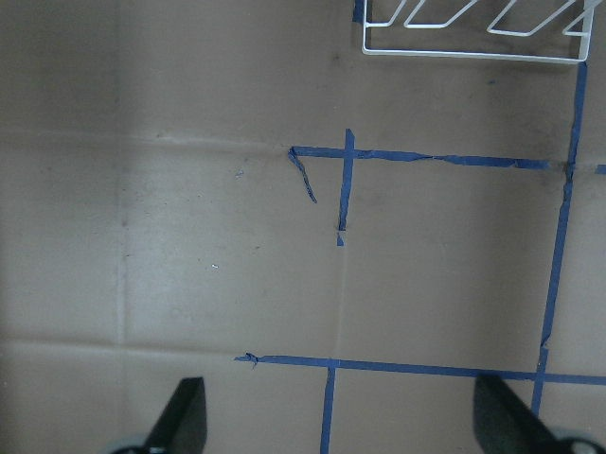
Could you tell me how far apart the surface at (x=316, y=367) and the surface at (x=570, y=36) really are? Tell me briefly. They're about 0.451 metres apart.
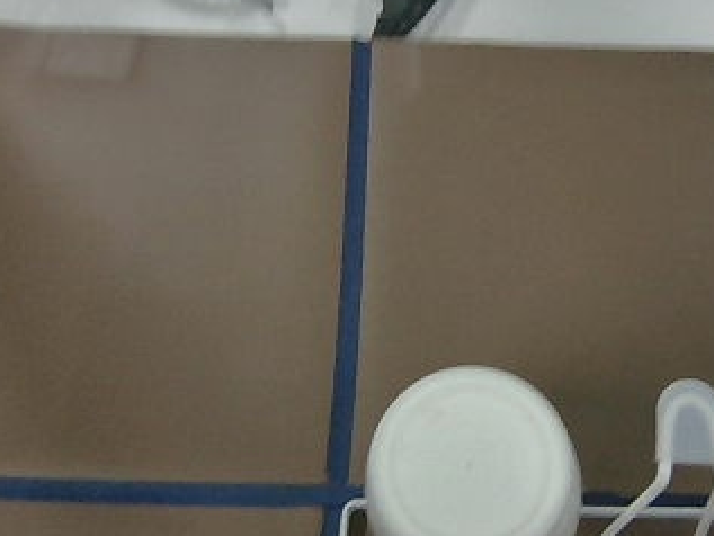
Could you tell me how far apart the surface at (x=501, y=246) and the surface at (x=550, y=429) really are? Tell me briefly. They're about 0.205 metres apart.
